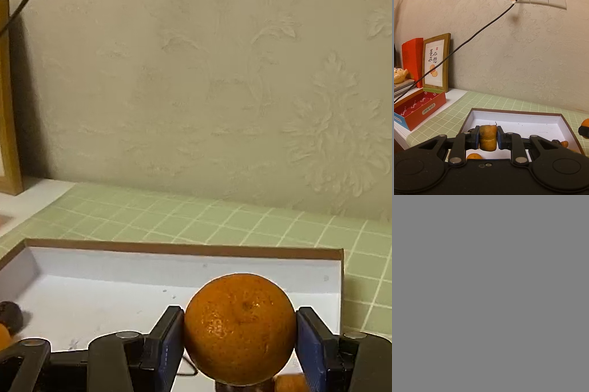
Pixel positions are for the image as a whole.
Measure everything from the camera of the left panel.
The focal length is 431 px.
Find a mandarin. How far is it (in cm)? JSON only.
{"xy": [240, 328], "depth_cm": 12.2}
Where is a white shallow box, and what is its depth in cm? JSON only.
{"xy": [184, 271], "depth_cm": 38.1}
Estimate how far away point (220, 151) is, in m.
0.548
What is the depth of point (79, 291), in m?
0.398
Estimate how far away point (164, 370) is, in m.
0.100
